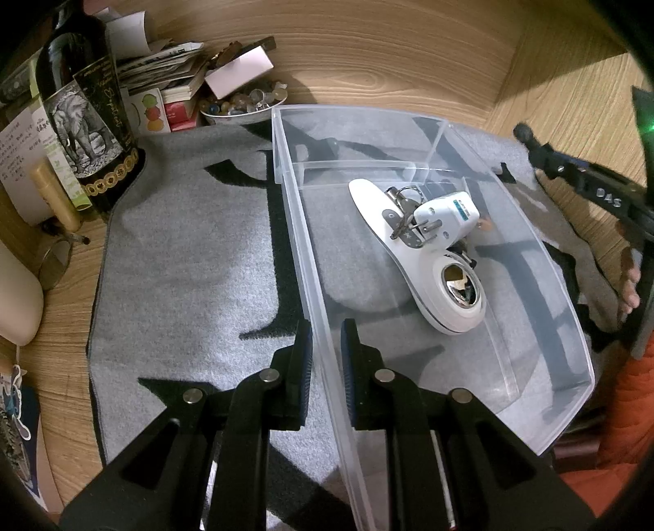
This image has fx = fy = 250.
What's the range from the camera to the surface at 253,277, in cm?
16.6 cm
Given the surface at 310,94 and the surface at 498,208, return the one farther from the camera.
the surface at 310,94
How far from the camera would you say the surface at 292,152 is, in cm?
19.2 cm
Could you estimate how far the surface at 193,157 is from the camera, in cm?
21.5 cm
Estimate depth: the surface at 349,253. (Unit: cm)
18.6 cm
